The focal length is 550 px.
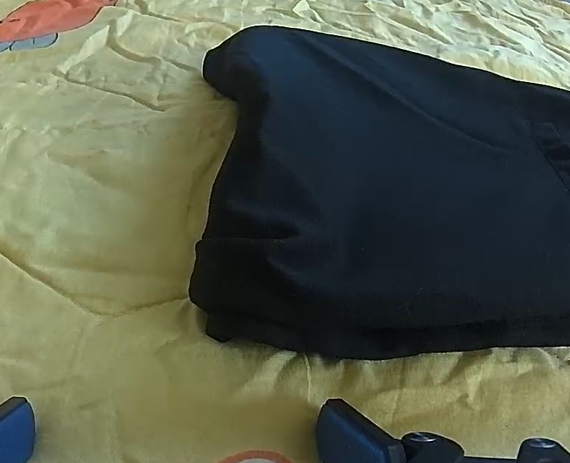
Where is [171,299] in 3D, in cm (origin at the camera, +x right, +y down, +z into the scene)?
(-3.8, 2.3, 18.3)

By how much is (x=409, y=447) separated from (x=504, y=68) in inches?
14.14

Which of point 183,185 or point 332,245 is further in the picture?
point 183,185

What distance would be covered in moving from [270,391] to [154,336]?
4.2 cm

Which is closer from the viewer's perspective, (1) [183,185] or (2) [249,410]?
(2) [249,410]

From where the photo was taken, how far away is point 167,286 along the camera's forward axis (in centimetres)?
18.7

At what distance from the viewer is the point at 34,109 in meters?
0.27

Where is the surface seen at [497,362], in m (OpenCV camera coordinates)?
(0.074, 0.042, 0.174)

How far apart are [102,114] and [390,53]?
0.532 ft

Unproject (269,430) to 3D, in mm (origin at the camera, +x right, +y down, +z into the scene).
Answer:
(-3, 56, 149)

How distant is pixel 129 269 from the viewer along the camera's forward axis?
190mm

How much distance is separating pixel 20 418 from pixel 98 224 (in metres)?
0.10

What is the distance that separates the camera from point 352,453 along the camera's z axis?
0.398ft

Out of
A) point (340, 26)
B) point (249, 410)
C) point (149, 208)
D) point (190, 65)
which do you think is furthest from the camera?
point (340, 26)

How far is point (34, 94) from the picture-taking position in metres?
0.29

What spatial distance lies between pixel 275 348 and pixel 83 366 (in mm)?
61

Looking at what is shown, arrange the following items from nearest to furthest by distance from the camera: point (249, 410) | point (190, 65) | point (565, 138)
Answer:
1. point (249, 410)
2. point (565, 138)
3. point (190, 65)

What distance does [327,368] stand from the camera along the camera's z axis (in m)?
0.17

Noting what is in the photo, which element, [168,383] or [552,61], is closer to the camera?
[168,383]

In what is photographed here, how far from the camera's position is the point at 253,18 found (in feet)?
1.35

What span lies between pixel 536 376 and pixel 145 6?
392mm

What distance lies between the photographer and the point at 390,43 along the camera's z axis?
40.6cm

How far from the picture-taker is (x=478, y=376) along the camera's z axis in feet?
0.56
